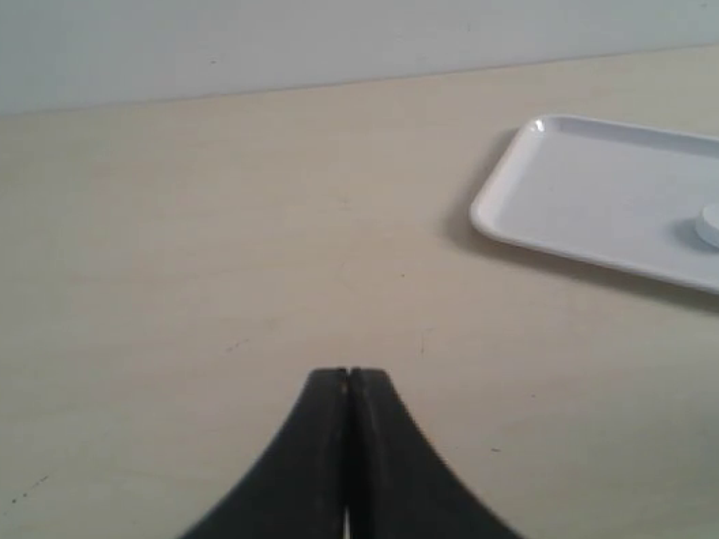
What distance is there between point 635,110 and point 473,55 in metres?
0.17

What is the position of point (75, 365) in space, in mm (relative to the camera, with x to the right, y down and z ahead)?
(-156, 52, 369)

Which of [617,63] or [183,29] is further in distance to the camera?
[617,63]

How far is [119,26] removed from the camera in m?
0.59

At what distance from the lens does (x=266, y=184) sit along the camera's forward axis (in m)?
0.51

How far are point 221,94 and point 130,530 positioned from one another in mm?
457

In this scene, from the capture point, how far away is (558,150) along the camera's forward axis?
1.766ft

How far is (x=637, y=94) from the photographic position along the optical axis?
621 mm

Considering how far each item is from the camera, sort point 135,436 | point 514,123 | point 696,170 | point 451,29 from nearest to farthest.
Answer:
point 135,436 → point 696,170 → point 514,123 → point 451,29

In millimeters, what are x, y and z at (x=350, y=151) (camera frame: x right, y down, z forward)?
(-7, -98, 550)

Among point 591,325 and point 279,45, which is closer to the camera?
point 591,325

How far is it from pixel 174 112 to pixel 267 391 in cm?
36.4

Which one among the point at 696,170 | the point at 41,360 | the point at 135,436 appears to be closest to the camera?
the point at 135,436

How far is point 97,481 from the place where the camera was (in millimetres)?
313

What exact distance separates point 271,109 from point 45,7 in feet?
0.69

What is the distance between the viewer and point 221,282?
420 millimetres

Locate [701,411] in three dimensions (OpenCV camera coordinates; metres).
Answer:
(0.165, 0.068, 0.333)

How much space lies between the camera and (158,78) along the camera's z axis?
62.8 centimetres

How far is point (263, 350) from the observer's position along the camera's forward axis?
0.37 m

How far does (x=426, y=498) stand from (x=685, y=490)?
10.54 inches

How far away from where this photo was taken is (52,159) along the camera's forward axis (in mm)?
553

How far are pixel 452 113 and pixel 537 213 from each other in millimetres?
174

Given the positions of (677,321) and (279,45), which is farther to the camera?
(279,45)
